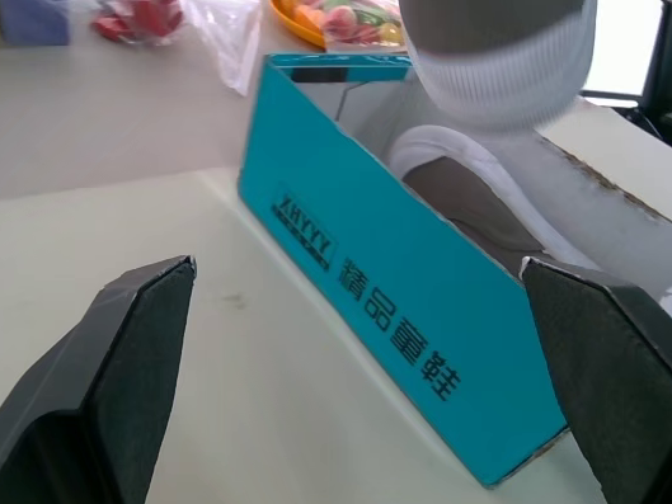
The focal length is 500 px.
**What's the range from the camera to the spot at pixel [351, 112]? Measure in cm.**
Maybe 32 centimeters.

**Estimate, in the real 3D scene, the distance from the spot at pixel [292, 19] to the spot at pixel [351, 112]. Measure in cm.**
Roughly 33 centimeters in a straight line.

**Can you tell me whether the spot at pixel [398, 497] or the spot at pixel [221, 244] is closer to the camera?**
Looks like the spot at pixel [398, 497].

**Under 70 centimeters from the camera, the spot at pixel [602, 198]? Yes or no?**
yes

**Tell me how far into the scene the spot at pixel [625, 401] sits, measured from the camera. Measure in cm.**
Approximately 7 centimeters.

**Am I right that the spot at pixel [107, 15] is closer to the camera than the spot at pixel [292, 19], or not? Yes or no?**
yes

